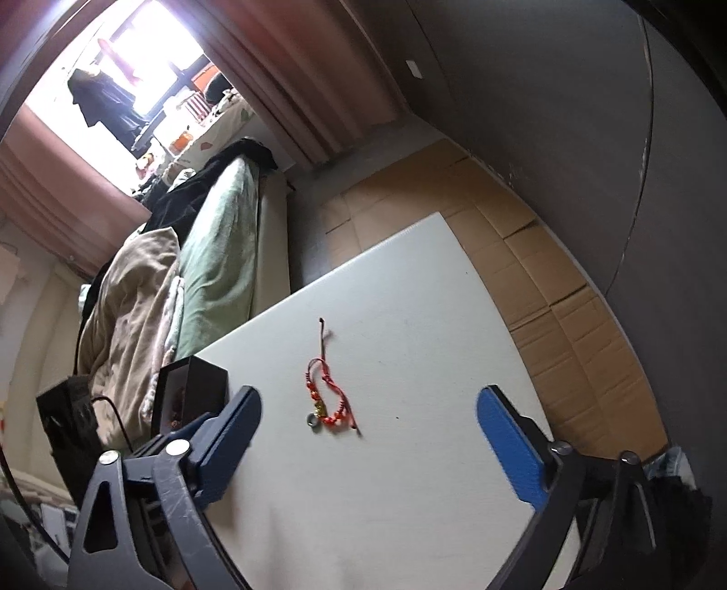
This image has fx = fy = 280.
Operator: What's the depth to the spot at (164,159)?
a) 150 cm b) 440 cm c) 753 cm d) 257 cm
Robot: a
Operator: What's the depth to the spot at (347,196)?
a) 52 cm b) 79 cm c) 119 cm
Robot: c
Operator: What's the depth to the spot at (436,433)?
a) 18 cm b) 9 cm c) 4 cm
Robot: a
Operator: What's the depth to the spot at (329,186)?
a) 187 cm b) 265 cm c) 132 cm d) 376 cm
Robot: c
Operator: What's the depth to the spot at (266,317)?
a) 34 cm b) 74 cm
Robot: a
